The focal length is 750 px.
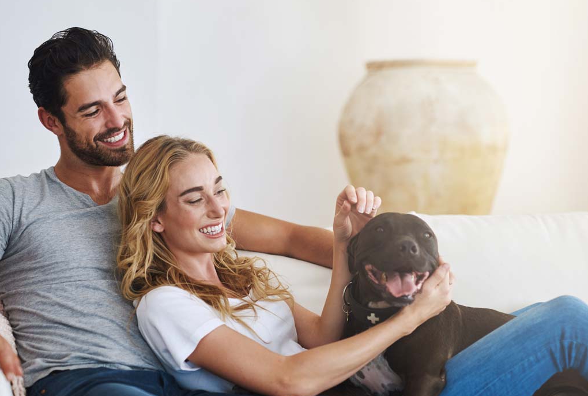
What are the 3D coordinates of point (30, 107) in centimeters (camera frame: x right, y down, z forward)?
(-157, -54, 447)

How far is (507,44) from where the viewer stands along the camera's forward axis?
5.15 m

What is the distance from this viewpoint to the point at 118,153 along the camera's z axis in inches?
71.1

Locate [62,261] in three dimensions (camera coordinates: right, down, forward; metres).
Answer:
(-0.51, 0.14, 1.64)

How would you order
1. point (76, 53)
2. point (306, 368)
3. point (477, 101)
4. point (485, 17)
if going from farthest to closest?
point (485, 17) > point (477, 101) > point (76, 53) > point (306, 368)

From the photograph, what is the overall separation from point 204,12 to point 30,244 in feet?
10.9

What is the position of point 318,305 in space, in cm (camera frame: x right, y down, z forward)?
(6, 28, 194)

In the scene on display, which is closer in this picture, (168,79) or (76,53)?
(76,53)

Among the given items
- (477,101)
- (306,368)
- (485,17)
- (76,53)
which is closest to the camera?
(306,368)

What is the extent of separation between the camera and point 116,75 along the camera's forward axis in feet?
6.07

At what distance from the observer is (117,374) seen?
147 centimetres

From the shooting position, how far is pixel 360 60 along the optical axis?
4995 millimetres

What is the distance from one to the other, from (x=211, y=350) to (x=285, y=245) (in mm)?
647

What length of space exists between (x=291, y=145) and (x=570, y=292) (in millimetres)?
3096

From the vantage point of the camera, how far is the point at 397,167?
4.21 meters

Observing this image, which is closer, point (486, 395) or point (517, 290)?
point (486, 395)

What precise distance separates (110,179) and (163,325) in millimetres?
541

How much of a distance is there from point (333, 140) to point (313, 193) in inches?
14.5

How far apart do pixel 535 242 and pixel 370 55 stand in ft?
10.4

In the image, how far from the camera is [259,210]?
490 centimetres

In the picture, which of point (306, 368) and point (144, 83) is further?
point (144, 83)

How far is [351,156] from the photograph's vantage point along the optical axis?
4287 millimetres

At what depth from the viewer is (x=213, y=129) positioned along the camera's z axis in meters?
4.80
